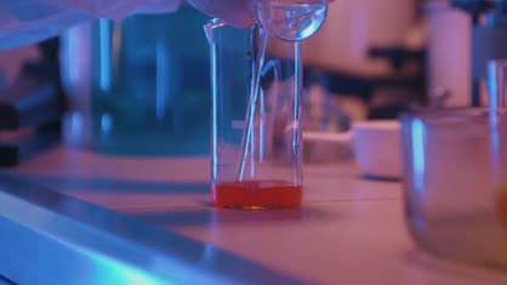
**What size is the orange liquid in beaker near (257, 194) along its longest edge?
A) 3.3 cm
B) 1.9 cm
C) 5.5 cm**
C)

